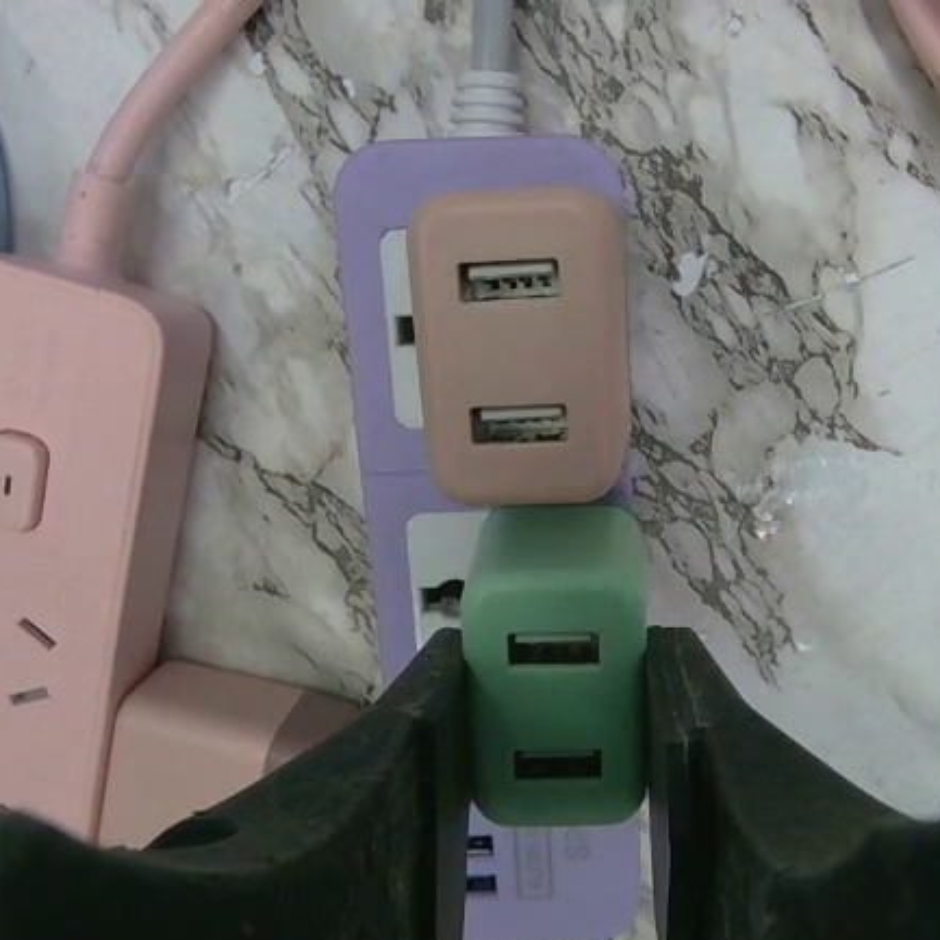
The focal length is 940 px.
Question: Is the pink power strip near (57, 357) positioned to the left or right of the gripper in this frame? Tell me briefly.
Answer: Hmm, left.

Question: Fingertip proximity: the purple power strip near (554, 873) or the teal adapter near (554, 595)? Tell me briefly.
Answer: Looks like the teal adapter.

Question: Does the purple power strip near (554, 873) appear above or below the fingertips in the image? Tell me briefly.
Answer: The purple power strip near (554, 873) appears below the fingertips in the image.

